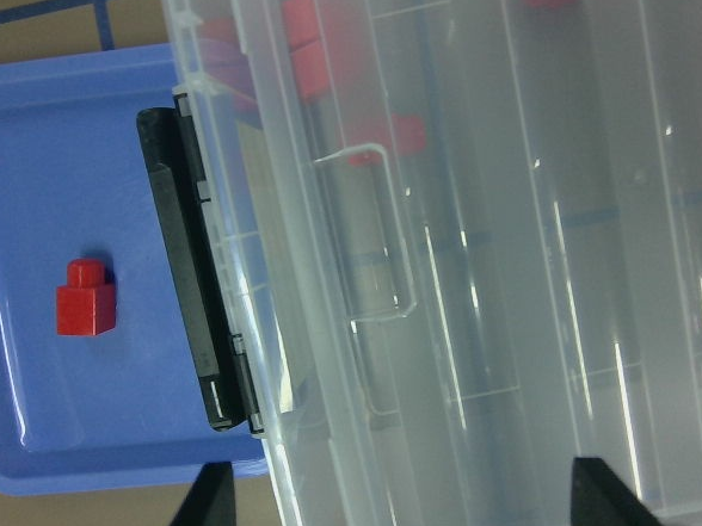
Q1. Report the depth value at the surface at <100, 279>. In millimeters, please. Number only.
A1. 436

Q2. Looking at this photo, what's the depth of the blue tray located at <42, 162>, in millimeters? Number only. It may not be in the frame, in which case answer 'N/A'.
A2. 440

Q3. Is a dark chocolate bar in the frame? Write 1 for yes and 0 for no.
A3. 0

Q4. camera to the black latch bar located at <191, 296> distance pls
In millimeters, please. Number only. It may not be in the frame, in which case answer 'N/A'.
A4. 296

